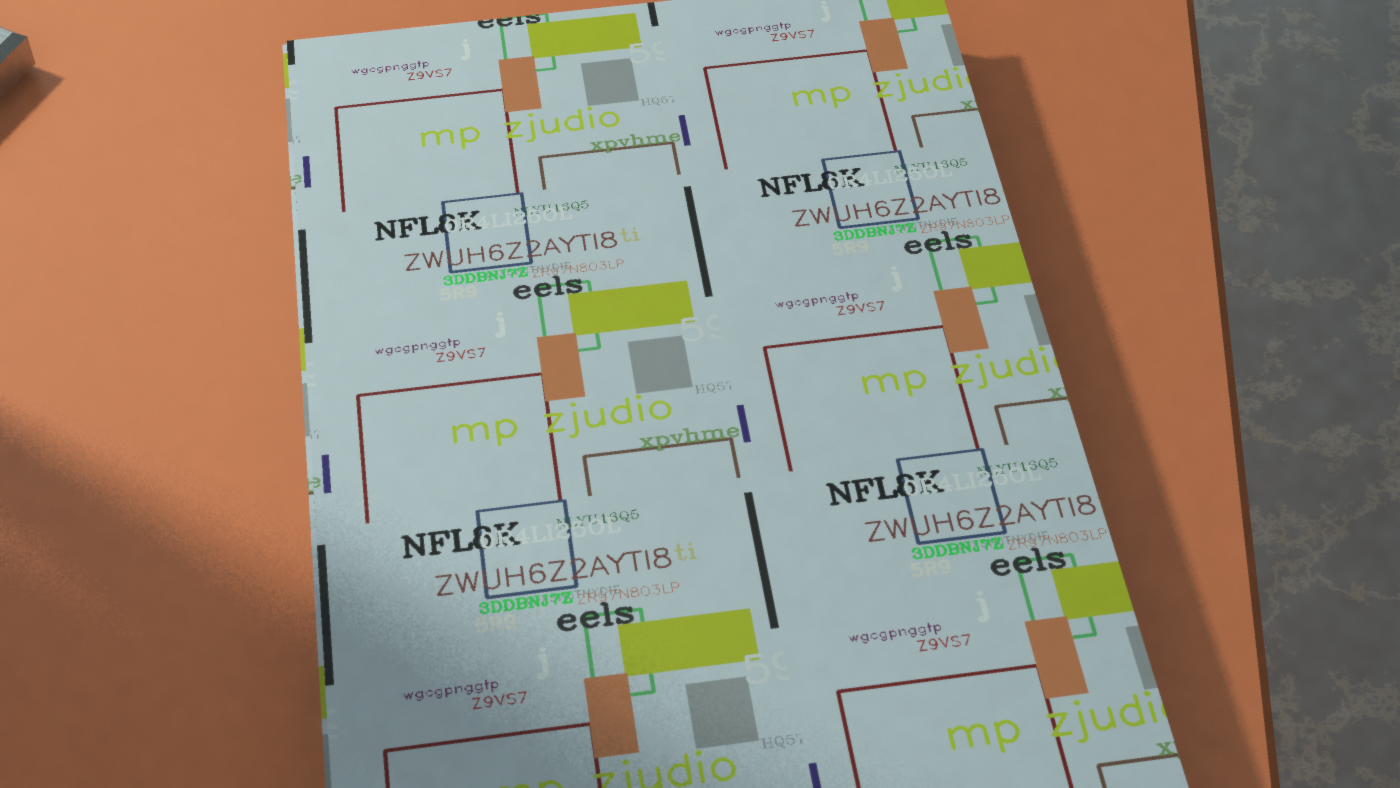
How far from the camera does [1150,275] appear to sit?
0.494 metres

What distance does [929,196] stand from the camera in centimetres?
48.1

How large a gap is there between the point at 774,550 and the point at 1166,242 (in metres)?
0.124

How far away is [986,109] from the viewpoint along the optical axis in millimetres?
524

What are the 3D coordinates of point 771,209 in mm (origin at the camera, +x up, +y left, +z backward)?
(36, -14, -479)

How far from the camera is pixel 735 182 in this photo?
48.4 cm

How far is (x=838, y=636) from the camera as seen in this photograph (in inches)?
16.40

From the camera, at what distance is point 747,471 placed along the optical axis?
439 millimetres

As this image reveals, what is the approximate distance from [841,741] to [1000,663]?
1.24 inches

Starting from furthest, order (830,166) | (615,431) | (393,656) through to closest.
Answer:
(830,166) → (615,431) → (393,656)

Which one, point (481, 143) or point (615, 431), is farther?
point (481, 143)

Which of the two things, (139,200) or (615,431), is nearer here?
(615,431)

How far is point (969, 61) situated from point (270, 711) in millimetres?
213

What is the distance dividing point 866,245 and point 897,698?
0.337 feet

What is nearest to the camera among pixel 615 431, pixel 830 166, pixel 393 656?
pixel 393 656

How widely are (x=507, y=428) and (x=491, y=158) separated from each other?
69 mm

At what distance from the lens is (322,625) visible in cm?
41.9

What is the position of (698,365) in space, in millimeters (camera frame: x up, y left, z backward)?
(5, 0, -454)

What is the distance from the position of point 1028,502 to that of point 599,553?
0.253ft

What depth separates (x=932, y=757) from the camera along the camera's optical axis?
40.2 cm

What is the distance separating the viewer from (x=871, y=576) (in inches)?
16.71

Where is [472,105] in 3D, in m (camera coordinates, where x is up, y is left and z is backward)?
(0.059, 0.047, -0.498)
